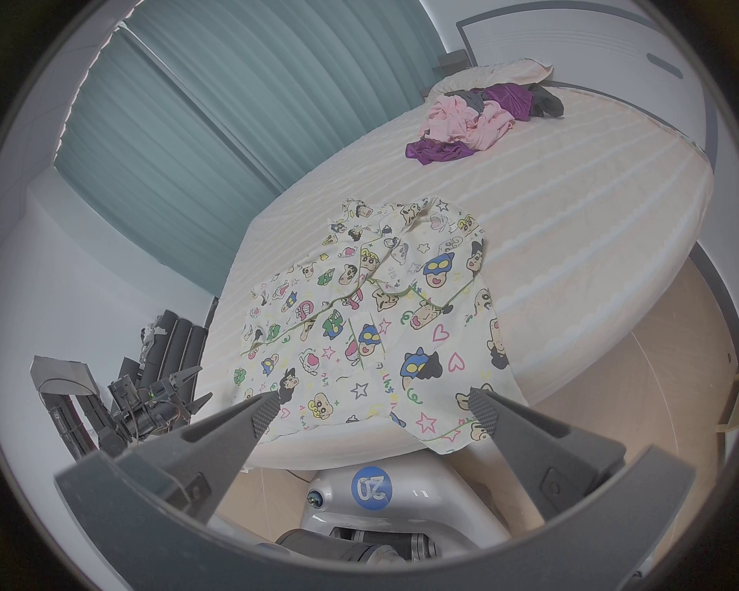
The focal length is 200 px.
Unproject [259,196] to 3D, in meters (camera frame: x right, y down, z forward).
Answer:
(-0.960, -0.865, 1.492)

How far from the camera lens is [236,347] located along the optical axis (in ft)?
1.679

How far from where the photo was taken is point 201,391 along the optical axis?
20.55 inches

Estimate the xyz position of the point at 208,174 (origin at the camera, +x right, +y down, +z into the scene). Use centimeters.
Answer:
(-133.7, -101.0, 120.0)

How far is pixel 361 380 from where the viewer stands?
269mm

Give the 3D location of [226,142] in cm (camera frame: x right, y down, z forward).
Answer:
(-109.3, -117.7, 107.3)

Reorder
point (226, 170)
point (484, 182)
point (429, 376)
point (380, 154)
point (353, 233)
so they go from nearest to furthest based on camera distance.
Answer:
1. point (429, 376)
2. point (484, 182)
3. point (353, 233)
4. point (380, 154)
5. point (226, 170)

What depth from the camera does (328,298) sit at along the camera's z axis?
39.1cm

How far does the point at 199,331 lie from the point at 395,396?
2466mm

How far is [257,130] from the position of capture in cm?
108.3

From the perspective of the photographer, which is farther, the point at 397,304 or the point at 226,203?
the point at 226,203

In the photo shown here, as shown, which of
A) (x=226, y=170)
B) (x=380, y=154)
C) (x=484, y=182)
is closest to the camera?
(x=484, y=182)

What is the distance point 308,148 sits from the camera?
4.269 feet

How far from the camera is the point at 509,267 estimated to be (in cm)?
24.3

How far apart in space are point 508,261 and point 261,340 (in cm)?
52.1

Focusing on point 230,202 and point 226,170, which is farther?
point 230,202

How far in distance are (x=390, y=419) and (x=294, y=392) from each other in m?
0.183

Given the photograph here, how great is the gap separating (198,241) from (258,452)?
2.190 metres

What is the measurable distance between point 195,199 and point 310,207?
1.513 m

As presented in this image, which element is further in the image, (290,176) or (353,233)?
(290,176)

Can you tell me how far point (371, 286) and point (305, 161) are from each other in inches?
61.70

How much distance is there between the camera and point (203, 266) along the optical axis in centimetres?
183.3

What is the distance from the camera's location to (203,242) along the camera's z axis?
1.633 metres
